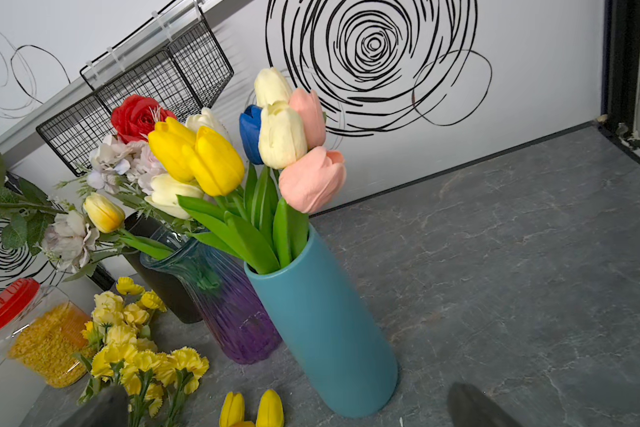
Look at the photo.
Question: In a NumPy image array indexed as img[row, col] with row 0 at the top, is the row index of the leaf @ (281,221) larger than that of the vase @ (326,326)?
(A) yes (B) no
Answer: (B) no

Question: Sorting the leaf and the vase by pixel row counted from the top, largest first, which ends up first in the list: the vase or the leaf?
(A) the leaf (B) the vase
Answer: (B) the vase

